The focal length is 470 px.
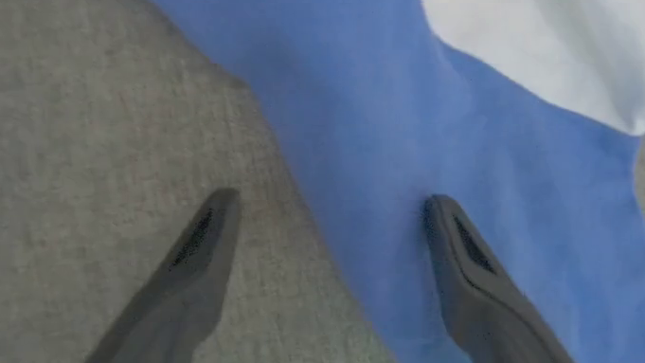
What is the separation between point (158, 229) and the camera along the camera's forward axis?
0.315ft

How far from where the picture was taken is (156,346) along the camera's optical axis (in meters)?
0.07

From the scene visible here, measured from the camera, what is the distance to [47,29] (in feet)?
0.29

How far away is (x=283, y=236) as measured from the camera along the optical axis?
104 millimetres

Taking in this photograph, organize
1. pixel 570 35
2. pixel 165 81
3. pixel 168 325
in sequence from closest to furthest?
pixel 168 325, pixel 165 81, pixel 570 35

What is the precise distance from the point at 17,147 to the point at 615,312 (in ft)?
0.49

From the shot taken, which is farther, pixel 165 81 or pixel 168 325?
pixel 165 81

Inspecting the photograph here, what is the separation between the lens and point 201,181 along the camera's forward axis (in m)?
0.10

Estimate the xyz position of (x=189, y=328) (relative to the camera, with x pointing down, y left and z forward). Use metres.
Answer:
(0.024, 0.022, 0.078)

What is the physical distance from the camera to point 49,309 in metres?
0.09

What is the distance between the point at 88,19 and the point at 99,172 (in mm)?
31

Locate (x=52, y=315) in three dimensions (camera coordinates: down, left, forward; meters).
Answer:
(0.026, 0.053, 0.091)

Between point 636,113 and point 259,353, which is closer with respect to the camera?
point 259,353

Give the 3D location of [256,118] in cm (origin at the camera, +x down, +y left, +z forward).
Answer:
(-1.4, 1.4, 10.1)

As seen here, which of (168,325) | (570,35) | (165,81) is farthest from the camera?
(570,35)

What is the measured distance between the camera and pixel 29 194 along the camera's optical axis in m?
0.09

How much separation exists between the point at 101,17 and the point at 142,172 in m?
0.03

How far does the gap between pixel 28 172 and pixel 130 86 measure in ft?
0.08

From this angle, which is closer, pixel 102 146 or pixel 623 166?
pixel 102 146

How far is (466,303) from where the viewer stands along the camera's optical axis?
81mm

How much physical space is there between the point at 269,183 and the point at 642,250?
105 mm

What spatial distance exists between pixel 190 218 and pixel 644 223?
0.13 m

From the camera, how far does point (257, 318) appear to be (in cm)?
10.3
